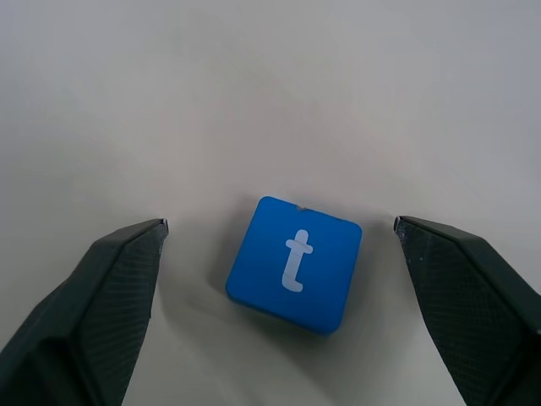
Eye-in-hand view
nearer of the point at column 126, row 244 and the point at column 313, row 243 - The point at column 126, row 244.
depth reading for the point at column 275, row 224 - 95 mm.
measured depth of the point at column 273, row 306 - 86 mm.
distance from camera to the point at column 341, row 266 - 91 mm.
the point at column 367, row 334 / the point at column 313, row 243 distance - 31 mm.
